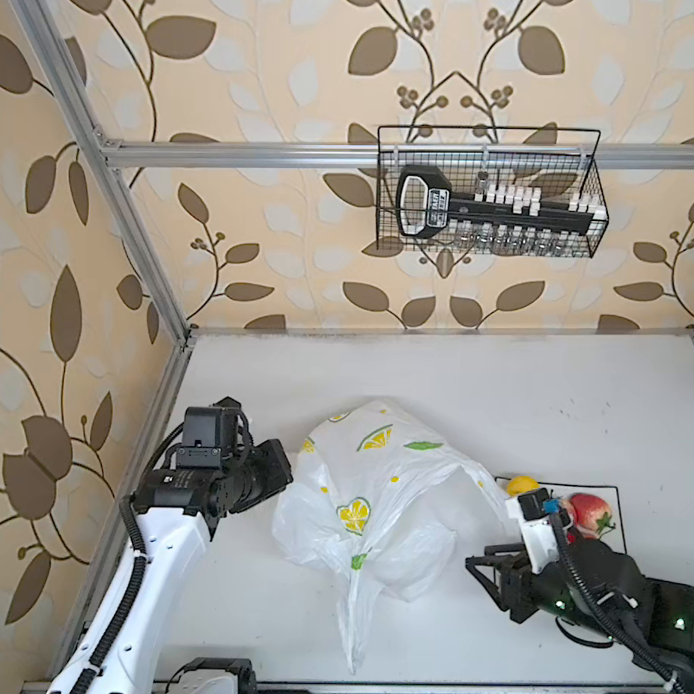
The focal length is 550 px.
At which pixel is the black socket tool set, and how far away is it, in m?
(427, 207), 0.864 m
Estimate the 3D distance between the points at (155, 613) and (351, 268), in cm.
81.6
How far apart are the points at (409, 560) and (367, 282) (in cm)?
58.0
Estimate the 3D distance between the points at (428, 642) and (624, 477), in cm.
46.2
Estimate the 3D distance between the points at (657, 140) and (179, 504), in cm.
92.1
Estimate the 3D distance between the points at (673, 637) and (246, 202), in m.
0.941
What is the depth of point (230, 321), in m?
1.255
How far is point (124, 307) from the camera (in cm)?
106.5
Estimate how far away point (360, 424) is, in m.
0.972
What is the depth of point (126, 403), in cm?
101.7
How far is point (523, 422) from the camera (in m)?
1.085
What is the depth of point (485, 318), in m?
1.244
